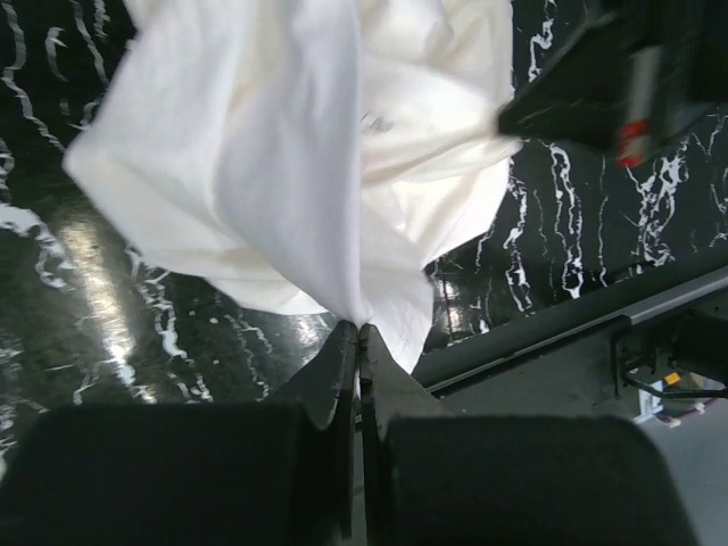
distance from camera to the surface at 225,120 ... 21.3 cm
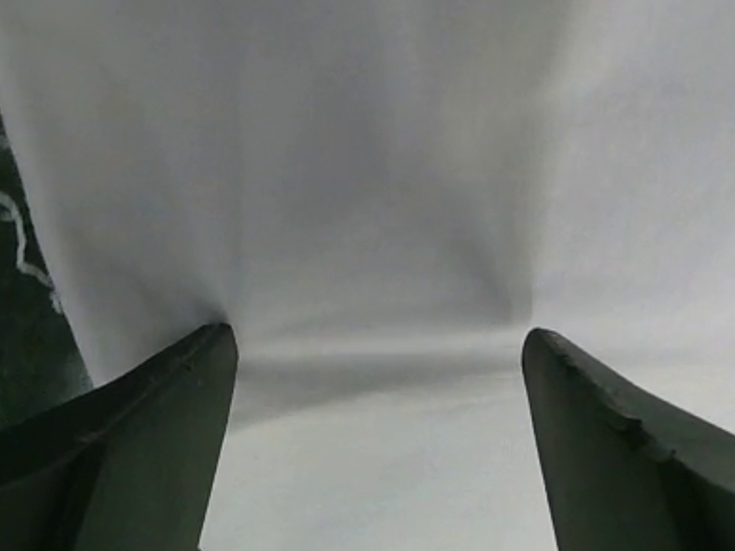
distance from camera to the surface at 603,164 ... 13.9 cm
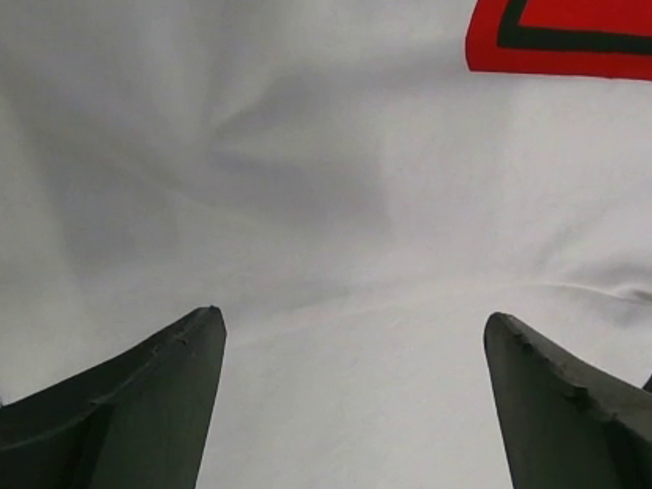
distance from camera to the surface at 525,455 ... 11.5 cm
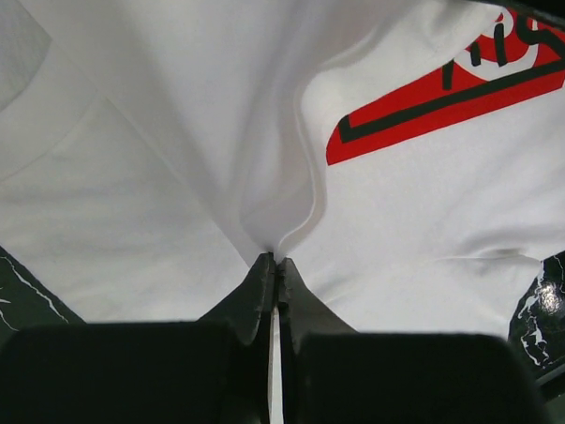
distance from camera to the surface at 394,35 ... 15.9 cm
